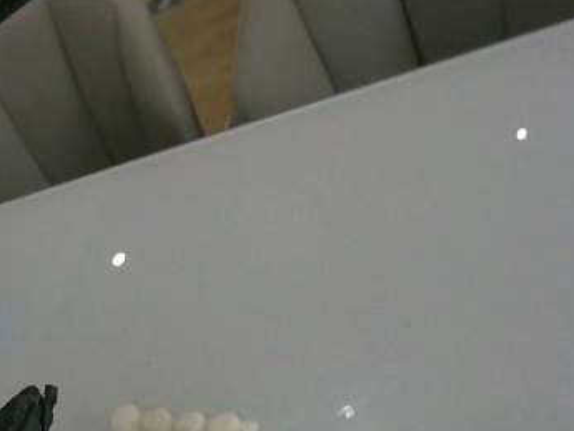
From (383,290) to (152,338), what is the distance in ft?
0.743

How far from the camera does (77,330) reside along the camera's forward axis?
0.677 meters

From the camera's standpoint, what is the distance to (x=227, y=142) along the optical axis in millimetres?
829

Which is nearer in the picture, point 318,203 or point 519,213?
point 519,213

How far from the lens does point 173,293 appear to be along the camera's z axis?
2.167 feet

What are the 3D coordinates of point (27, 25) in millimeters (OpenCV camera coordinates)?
(-432, -316, 1083)

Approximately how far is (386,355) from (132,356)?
24.9 cm

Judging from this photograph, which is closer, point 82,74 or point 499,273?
point 499,273

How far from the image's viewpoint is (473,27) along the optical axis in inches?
33.83

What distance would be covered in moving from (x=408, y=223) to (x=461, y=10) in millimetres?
382

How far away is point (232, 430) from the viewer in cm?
46.8

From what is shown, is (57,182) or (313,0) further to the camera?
(57,182)

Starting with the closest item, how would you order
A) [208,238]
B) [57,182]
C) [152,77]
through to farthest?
[208,238] → [152,77] → [57,182]

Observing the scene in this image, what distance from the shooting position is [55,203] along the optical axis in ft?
2.932

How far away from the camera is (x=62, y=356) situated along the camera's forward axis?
25.71 inches

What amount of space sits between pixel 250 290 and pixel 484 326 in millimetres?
220

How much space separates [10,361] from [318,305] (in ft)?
1.138

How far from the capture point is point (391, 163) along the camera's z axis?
2.224 ft

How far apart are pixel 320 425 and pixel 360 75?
570mm

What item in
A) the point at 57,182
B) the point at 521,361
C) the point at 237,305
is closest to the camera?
the point at 521,361

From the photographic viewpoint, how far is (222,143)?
0.829 m

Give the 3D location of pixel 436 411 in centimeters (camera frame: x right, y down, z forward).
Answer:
(10.2, 13.5, 45.6)

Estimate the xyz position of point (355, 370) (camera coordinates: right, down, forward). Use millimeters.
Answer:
(51, 118, 507)
